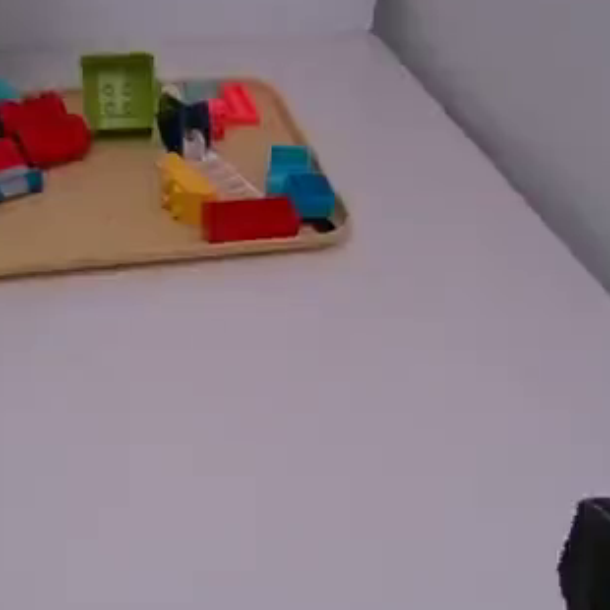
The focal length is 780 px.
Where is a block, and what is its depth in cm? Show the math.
Location: (268, 217)
Edges: (202, 222), (298, 216)
Size in the image = √((298 - 202)² + (222 - 216)²) = 96 px
Physical size ≈ 6.8 cm
Depth = focal length × physical size / size in the image = 780 × 6.8 / 96 = 55.2 cm
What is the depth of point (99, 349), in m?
0.469
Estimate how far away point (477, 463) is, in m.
0.406
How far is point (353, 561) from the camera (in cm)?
36.0
